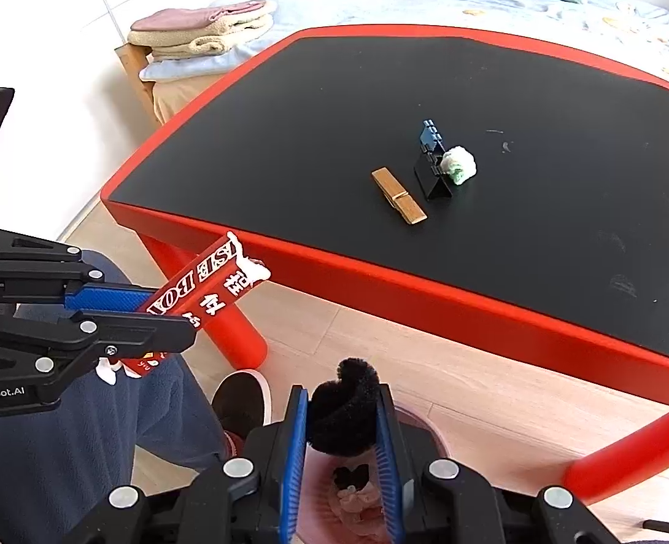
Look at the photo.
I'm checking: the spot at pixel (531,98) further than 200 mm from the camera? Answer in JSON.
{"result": true}
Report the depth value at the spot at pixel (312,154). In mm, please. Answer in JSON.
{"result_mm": 326}
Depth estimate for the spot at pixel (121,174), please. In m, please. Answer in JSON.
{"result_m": 0.405}
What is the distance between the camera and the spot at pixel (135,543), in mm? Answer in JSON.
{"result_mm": 50}
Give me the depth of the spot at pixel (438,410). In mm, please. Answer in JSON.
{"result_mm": 610}
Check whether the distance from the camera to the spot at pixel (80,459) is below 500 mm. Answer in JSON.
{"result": true}
